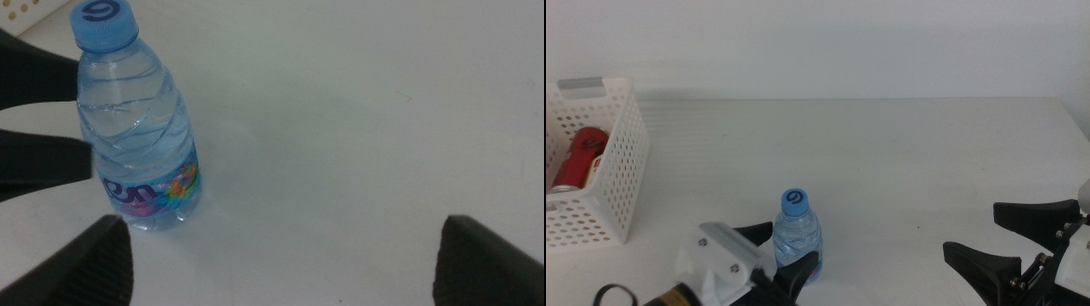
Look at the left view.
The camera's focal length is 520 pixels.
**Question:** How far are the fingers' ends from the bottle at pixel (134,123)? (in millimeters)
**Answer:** 189

